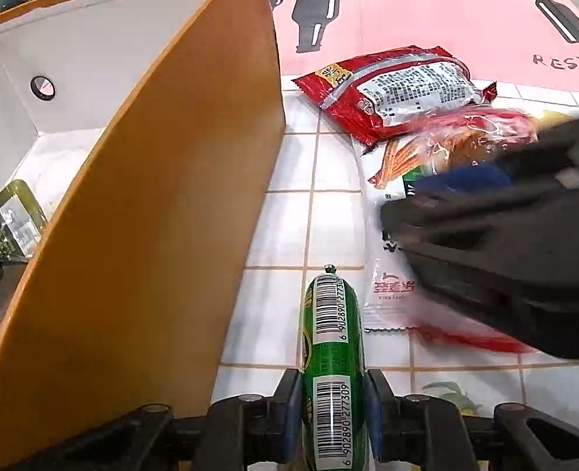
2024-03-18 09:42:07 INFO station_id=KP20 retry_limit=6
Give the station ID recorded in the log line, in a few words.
KP20

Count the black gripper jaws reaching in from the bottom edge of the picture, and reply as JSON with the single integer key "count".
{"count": 2}

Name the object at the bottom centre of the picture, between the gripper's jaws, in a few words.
green wrapped sausage stick

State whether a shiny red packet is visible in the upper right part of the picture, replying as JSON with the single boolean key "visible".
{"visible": true}

Could you check if the open orange box at (149, 214) is closer to the camera than 0.2m?
yes

